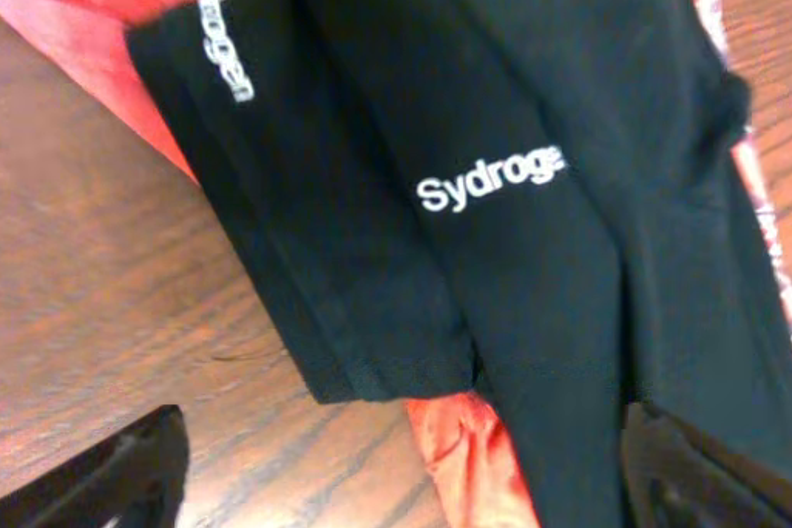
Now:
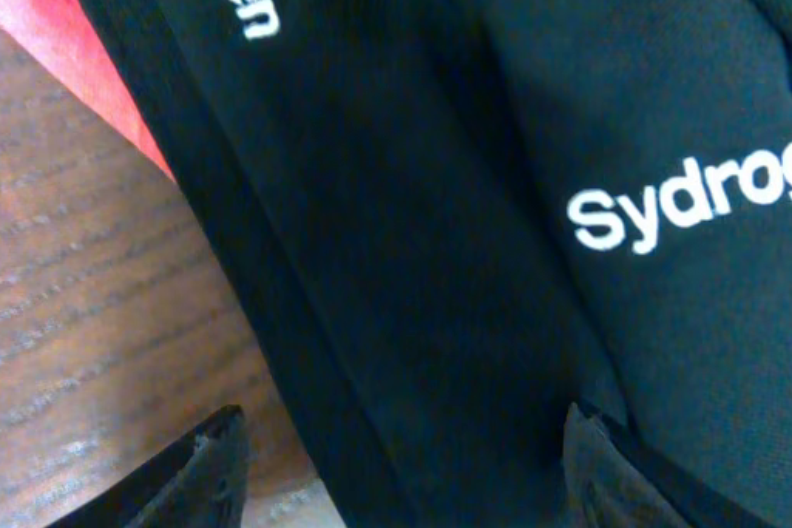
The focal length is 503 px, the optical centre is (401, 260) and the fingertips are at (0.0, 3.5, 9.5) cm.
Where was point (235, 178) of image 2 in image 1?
[232, 180]
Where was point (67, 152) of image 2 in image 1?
[132, 165]
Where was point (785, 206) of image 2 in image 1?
[528, 184]
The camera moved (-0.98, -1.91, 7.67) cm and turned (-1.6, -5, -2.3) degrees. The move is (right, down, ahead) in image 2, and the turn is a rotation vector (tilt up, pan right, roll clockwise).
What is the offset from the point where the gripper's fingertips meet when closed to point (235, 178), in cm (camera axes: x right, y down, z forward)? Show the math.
Match in image 1: (232, 180)
Lens distortion: small
With the camera's turn undone = (232, 180) rotated by (1.6, 5, 2.3) degrees = (282, 162)
Parallax in x = 282 − 235 = 47 px
Pixels from centre = 282 − 401 = -119 px
Depth = (focal length × move right − pixels from centre × move ahead) / parallax = (503 × (-0.98) − (-119) × 7.67) / 47 = (-492.94 − (-912.73)) / 47 = 419.79 / 47 = 8.9 cm
Right of the camera = (x − centre x) × depth / focal length = (235 − 401) × 8.9 / 503 = -2.9 cm
Down from the camera = (y − centre y) × depth / focal length = (178 − 260) × 8.9 / 503 = -1.5 cm
From the fingertips = (right, down, depth) − fingertips = (-2.9, -1.5, 8.9) − (0.0, 3.5, 9.5) = (-2.9, -5.0, -0.6) cm
If I closed now, would that point be between the fingertips? no
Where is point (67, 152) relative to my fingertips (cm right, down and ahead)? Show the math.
Match in image 1: (132, 165)
Lens distortion: small
With the camera's turn undone = (132, 165) rotated by (1.6, 5, 2.3) degrees = (189, 145)
Parallax in x = 189 − 67 = 122 px
Pixels from centre = 189 − 401 = -212 px
Depth = (focal length × move right − pixels from centre × move ahead) / parallax = (503 × (-0.98) − (-212) × 7.67) / 122 = (-492.94 − (-1626.04)) / 122 = 1133.1 / 122 = 9.3 cm
Right of the camera = (x − centre x) × depth / focal length = (67 − 401) × 9.3 / 503 = -6.2 cm
Down from the camera = (y − centre y) × depth / focal length = (152 − 260) × 9.3 / 503 = -2.0 cm
From the fingertips = (right, down, depth) − fingertips = (-6.2, -2.0, 9.3) − (0.0, 3.5, 9.5) = (-6.2, -5.5, -0.2) cm
If I closed now, would that point be between the fingertips? no
